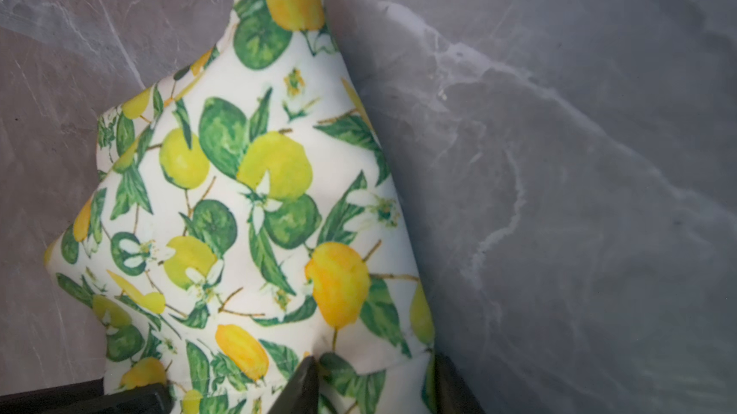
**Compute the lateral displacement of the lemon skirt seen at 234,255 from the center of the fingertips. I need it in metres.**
0.049 metres to the left

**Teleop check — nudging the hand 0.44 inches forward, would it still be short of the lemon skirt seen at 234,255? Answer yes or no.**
yes

